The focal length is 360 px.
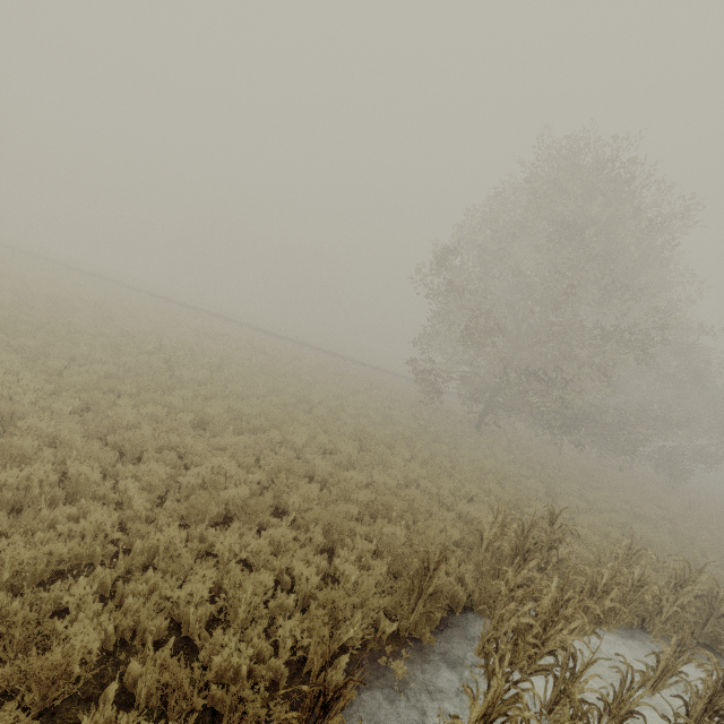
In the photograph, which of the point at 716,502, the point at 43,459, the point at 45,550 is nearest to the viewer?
the point at 45,550

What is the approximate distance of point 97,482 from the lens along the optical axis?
20.3 feet

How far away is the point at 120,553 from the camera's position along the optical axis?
16.4ft

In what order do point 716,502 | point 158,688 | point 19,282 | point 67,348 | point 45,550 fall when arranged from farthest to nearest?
point 716,502, point 19,282, point 67,348, point 45,550, point 158,688

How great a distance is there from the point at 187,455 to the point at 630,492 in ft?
81.1

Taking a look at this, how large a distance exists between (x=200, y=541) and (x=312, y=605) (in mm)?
2302

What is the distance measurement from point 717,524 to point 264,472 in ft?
88.8

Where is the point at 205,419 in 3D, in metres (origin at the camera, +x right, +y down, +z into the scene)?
(-4.43, 1.62, 10.24)

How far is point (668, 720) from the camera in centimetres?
577

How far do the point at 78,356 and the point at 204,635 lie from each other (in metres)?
10.2

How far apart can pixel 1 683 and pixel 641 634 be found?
11.3 metres

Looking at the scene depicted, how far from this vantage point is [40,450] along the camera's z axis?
6508 millimetres

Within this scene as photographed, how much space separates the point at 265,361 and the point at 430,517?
14.7 meters

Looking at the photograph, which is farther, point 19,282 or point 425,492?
point 19,282

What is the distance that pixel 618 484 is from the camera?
76.0ft

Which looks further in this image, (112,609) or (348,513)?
(348,513)

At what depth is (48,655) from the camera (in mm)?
3266

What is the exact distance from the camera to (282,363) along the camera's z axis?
2342 cm

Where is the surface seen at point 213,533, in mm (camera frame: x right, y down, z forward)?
(-2488, 2867, 6055)

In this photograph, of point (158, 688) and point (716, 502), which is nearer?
point (158, 688)

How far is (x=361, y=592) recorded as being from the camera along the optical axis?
5.76 m

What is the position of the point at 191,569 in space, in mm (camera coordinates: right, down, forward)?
(-2592, 3161, 5512)
